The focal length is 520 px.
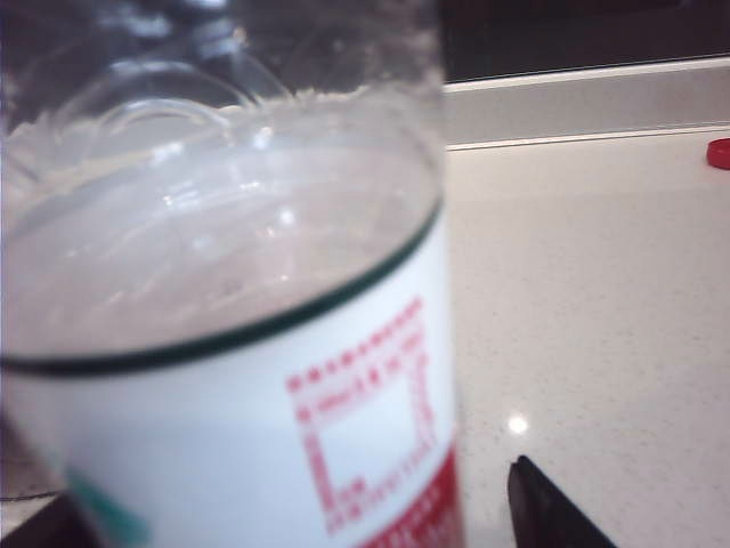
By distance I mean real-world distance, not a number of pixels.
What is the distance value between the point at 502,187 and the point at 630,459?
0.852ft

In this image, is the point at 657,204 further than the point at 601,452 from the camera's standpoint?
Yes

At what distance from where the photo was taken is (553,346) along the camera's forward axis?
238 millimetres

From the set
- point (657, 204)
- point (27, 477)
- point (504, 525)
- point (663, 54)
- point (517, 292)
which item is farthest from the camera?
point (663, 54)

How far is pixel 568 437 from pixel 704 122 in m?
0.378

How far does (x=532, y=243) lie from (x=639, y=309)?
8.5 cm

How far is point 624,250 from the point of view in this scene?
0.994ft

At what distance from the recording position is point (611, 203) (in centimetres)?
35.7

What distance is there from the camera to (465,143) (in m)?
0.486

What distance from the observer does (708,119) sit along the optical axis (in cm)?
44.2

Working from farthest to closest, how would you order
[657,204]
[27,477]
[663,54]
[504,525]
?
[663,54]
[657,204]
[27,477]
[504,525]

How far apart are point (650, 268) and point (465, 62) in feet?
0.890

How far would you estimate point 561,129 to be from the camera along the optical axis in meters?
0.465

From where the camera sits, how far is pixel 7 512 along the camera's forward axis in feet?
0.625

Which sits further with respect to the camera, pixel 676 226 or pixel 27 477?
pixel 676 226

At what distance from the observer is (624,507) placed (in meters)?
0.166

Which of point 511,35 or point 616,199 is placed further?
point 511,35

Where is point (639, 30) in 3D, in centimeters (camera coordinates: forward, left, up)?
(43.3, -22.3, 20.1)

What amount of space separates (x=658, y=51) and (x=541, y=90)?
100mm

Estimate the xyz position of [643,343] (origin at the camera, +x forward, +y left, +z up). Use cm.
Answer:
(23.2, -12.1, -3.1)

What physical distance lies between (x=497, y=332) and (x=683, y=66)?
330 mm

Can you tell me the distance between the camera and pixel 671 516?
162 millimetres

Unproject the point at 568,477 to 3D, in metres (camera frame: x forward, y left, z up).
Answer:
(0.179, -0.067, -0.070)
